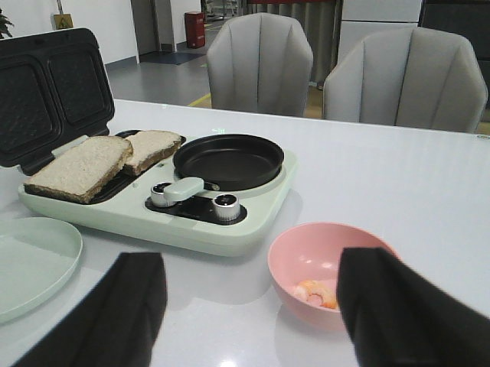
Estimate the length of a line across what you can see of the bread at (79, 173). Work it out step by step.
True size ≈ 13.3 cm
Endpoints: (49, 197), (125, 140)
Apparent size = √((125 - 49)² + (197 - 140)²) = 95 px
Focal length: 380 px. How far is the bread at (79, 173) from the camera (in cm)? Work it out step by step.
Depth = focal length × true size / apparent size = 380 × 13.3 / 95 = 53.2 cm
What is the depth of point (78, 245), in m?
0.468
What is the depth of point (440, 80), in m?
1.190
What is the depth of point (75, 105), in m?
0.632
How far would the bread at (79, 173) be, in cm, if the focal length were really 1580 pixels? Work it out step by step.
Depth = focal length × true size / apparent size = 1580 × 13.3 / 95 = 221.2 cm
